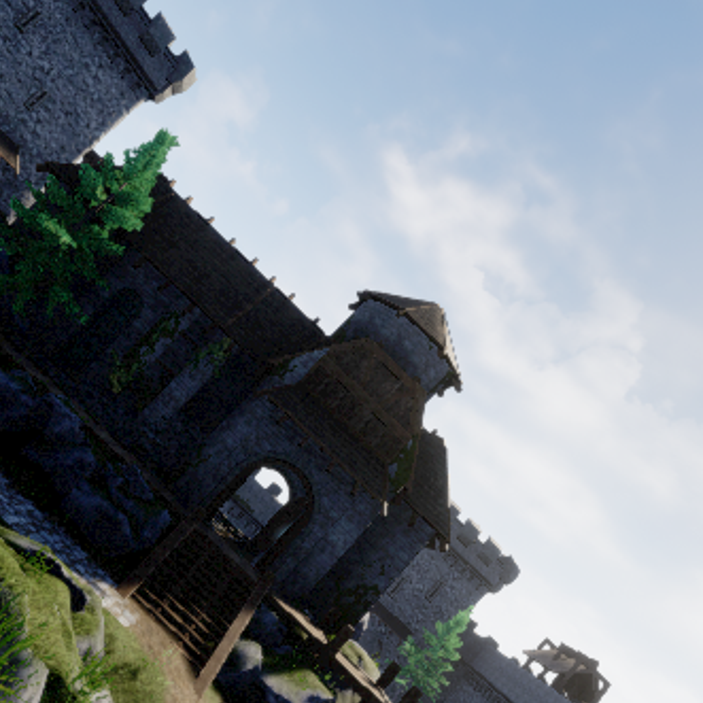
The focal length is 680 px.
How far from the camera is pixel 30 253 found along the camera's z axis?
24921 millimetres

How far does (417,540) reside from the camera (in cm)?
2740

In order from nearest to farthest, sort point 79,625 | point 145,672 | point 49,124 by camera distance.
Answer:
point 79,625 < point 145,672 < point 49,124

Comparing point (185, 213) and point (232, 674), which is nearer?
point (232, 674)

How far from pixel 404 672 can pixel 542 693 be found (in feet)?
33.1

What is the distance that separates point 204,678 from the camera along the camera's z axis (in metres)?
16.3

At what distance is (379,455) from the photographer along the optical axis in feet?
81.2

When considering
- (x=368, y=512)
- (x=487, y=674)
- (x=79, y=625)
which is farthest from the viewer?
(x=487, y=674)

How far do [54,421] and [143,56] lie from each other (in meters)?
30.6

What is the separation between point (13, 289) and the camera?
23.5 meters

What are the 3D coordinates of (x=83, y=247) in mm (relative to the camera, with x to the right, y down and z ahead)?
(-9744, -3663, 24927)

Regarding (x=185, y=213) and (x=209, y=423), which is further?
(x=185, y=213)

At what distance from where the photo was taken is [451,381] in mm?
31402

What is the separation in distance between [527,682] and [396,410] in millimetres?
36116

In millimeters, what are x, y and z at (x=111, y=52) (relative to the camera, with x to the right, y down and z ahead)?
(-14254, -17474, 41762)

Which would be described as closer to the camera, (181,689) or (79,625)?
(79,625)

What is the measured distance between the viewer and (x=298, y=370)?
24873 millimetres

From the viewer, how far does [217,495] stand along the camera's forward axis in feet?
77.8

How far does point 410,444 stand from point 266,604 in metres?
7.68

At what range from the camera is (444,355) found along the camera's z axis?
28.8 m

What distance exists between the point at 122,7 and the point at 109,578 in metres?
35.4

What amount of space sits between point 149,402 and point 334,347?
7857mm

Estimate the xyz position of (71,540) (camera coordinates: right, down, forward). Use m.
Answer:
(-7.30, 4.97, 17.12)
